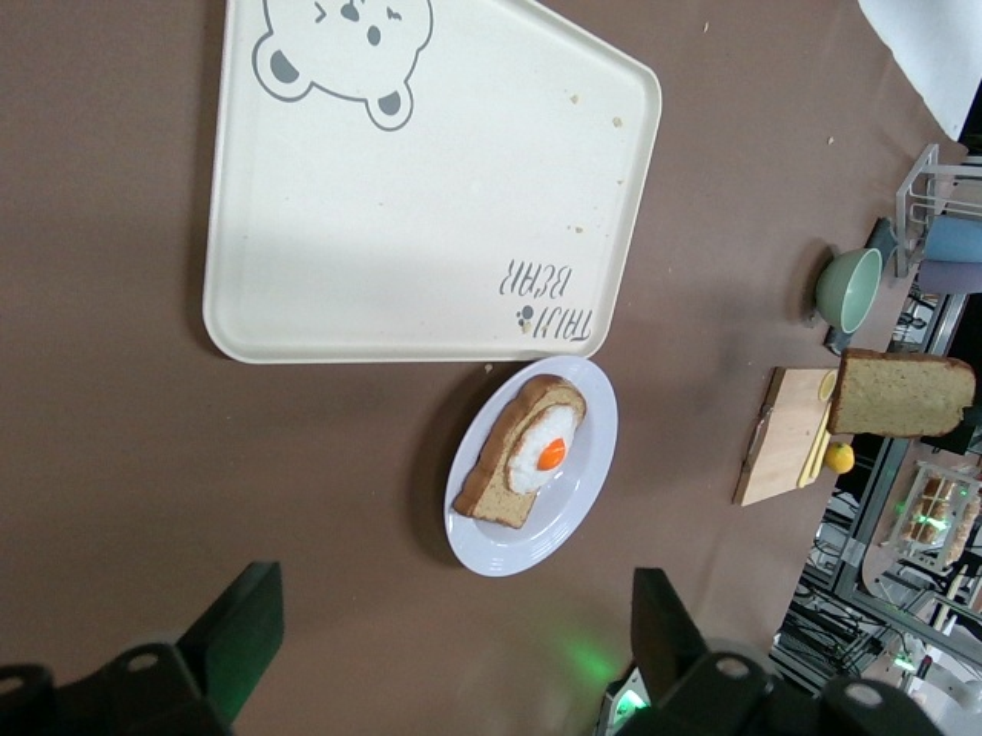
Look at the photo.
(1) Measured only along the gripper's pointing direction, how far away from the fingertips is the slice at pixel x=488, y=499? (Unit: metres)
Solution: Approximately 0.326 m
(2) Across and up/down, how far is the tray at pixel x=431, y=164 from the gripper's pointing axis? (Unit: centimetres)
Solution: 3.5 cm to the left, 18.6 cm up
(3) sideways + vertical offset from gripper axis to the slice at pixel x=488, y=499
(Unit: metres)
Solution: 0.004 m to the right, 0.070 m down
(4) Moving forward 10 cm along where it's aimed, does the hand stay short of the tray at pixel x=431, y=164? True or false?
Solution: True
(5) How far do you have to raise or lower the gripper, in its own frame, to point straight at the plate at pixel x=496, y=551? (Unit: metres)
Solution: 0.136 m down
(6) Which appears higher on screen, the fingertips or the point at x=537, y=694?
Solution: The fingertips
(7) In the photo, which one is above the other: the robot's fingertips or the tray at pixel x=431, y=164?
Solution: The tray at pixel x=431, y=164
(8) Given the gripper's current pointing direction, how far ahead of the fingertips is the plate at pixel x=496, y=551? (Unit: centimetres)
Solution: Approximately 37.9 cm
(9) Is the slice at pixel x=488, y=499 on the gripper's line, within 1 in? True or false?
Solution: False
